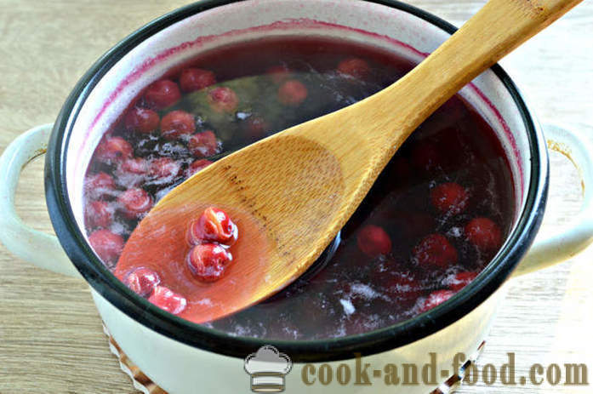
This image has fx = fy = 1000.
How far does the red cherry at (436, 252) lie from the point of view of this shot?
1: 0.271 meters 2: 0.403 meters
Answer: 2
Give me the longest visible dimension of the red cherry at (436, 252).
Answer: 0.018 meters
